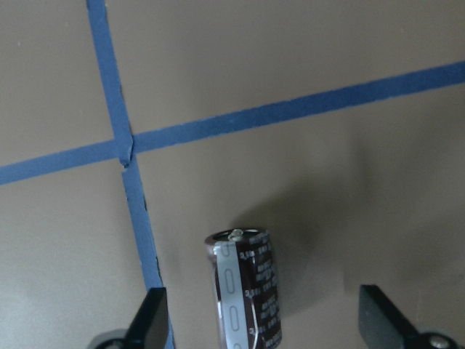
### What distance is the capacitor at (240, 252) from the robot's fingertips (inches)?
Something like 1.3 in.

